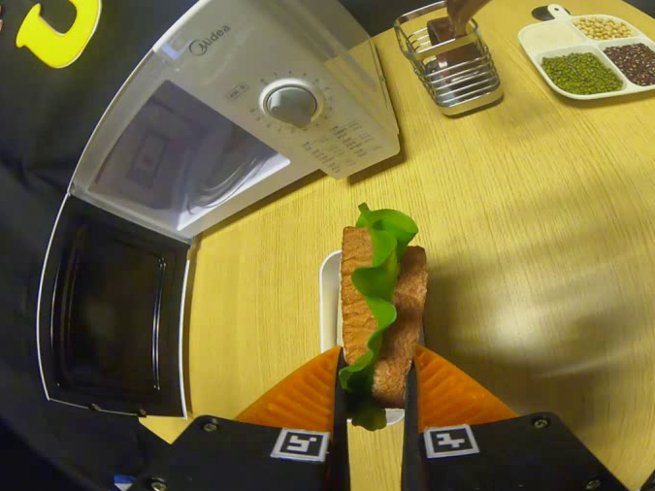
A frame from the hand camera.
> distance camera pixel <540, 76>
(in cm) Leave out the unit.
20.7
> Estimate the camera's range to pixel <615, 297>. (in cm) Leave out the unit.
13.5
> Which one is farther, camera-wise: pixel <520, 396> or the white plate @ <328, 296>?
white plate @ <328, 296>
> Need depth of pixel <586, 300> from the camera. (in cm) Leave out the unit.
15.0
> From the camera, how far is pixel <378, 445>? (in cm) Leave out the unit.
21.1
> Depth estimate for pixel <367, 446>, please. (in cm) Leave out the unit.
21.7
